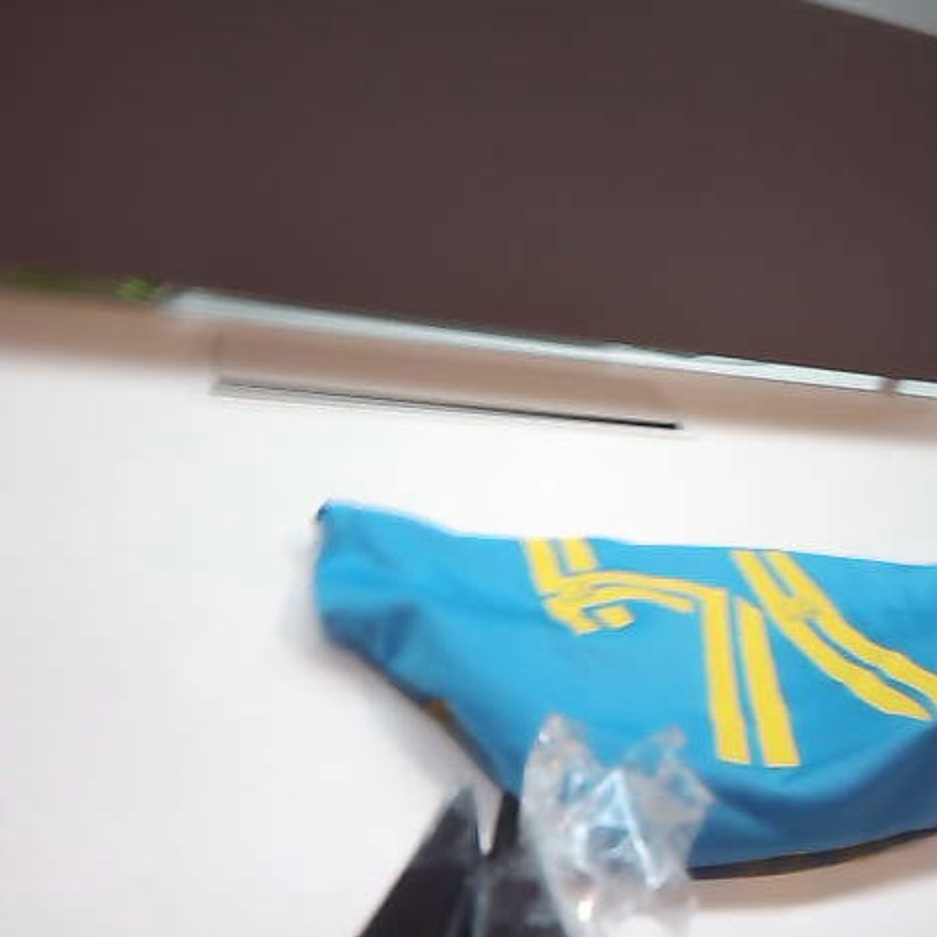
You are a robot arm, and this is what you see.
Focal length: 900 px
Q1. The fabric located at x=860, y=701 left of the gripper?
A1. Nope

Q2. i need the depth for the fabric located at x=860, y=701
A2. 437 mm

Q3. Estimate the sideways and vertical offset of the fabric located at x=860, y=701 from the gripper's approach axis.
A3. Right: 145 mm, down: 232 mm

